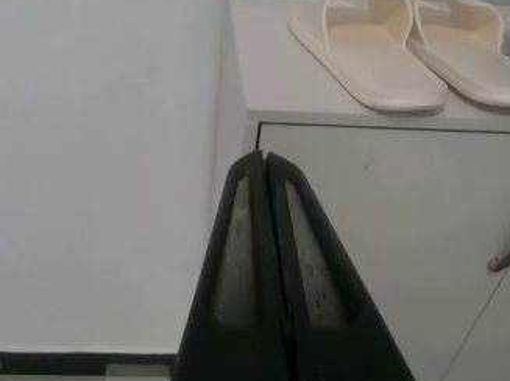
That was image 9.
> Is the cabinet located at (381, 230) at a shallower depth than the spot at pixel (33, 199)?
Yep
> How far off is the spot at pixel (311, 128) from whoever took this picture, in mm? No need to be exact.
The spot at pixel (311, 128) sits about 267 mm away.
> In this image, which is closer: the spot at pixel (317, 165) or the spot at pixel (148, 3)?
The closer one is the spot at pixel (317, 165).
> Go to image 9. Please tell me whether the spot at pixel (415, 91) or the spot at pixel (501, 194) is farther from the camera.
It's the spot at pixel (501, 194).
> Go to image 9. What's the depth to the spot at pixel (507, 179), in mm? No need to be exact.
Somewhere near 311 mm.
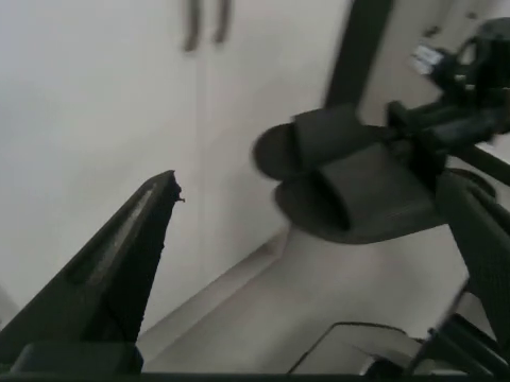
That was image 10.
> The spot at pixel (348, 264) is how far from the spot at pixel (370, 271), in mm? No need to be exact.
I'd say 60 mm.
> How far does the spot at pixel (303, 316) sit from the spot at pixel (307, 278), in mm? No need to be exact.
approx 80 mm
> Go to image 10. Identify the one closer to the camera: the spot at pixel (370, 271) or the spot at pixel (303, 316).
The nearer one is the spot at pixel (303, 316).
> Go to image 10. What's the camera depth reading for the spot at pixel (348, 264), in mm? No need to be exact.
I'd estimate 722 mm.
